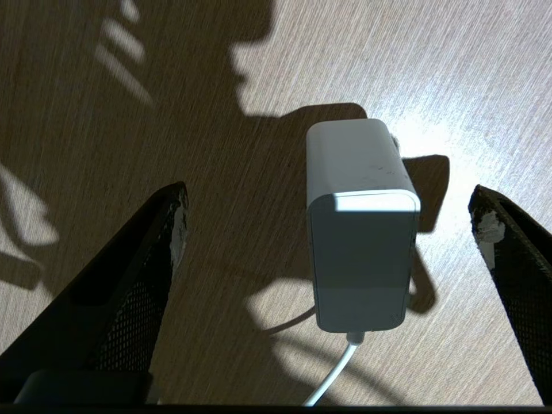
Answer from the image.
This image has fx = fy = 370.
The segment joining the white block adapter at (358, 230) and the surface at (167, 364) has a length of 13 centimetres.
Along the camera's viewing axis, the surface at (441, 56) is 13 centimetres out.
Taking depth into account, the surface at (503, 358) and the surface at (533, 152) are 9 centimetres apart.
The offset in depth of the surface at (533, 152) relative to the white block adapter at (358, 230) is 4 centimetres.
